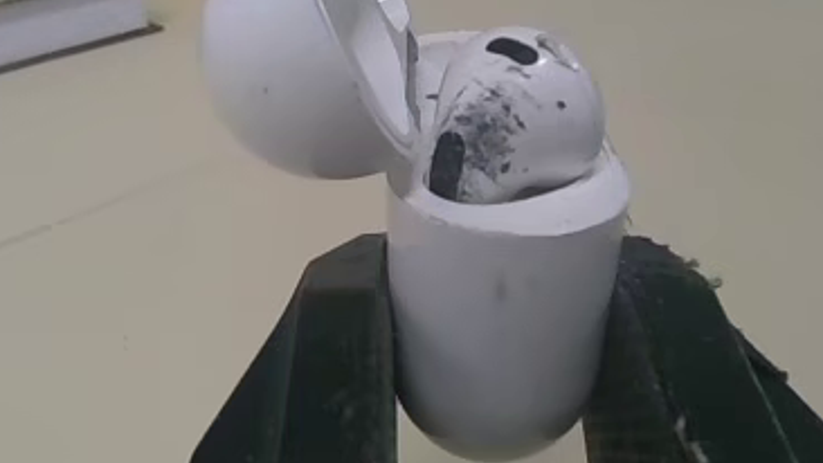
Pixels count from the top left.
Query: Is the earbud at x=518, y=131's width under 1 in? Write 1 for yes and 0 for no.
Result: 1
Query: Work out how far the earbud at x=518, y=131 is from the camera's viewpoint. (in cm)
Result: Looks like 7.1 cm.
